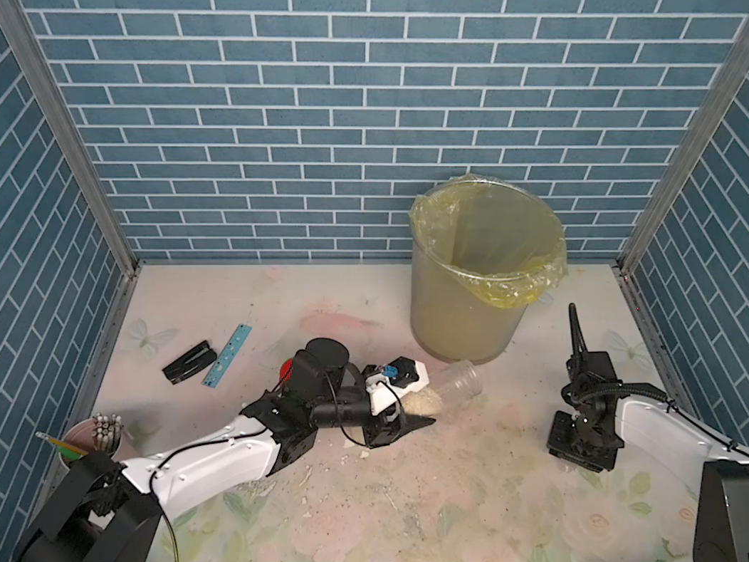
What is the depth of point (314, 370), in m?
0.63
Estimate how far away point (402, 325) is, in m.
1.12
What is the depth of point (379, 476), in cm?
91.2
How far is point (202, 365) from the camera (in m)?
1.04
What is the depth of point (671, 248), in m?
1.12
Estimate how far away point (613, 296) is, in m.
1.19
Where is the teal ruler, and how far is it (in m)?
(220, 367), 1.051 m
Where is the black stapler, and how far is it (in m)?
(201, 356), 1.038 m
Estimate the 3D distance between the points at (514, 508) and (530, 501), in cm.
3.1
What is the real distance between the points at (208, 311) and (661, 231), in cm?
101.0
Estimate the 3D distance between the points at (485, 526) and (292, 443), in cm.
41.4
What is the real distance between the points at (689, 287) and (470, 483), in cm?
60.5
